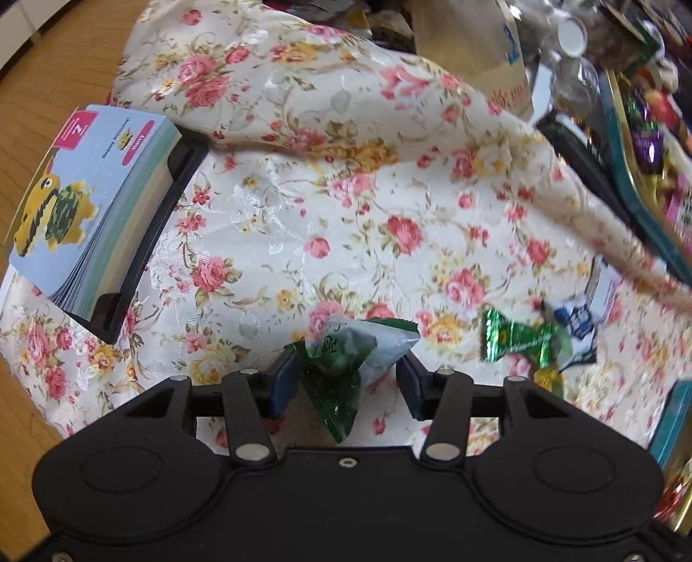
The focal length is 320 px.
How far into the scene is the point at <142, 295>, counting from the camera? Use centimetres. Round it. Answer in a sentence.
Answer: The camera sees the point at <142, 295> at a depth of 18 centimetres.
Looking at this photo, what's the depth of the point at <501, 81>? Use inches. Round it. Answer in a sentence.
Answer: Along the camera's viewing axis, the point at <501, 81> is 7 inches out.
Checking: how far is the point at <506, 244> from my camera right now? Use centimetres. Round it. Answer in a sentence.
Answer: The camera sees the point at <506, 244> at a depth of 22 centimetres.
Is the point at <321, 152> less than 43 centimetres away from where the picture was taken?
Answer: Yes
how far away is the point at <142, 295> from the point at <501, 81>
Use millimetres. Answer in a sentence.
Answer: The actual distance between the point at <501, 81> and the point at <142, 295> is close to 286 millimetres.
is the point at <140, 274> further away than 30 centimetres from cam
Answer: No
